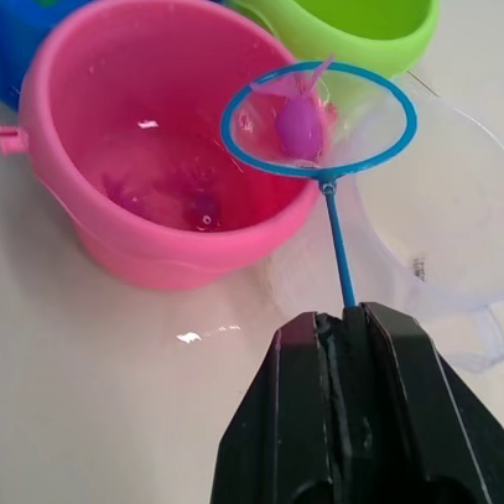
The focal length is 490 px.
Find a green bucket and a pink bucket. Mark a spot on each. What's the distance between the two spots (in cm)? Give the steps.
Green bucket: at (315, 30), depth ≈ 21.6 cm
Pink bucket: at (130, 86), depth ≈ 21.2 cm
Offset in the image plane ≈ 8.5 cm
Depth offset = 21.6 - 21.2 = 0.4 cm
Distance = √(offset in the image plane² + depth offset²) = √(8.5² + 0.4²) = 8.5 cm
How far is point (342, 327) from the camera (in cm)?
8.3
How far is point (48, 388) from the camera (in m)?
0.205
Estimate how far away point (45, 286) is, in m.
0.216
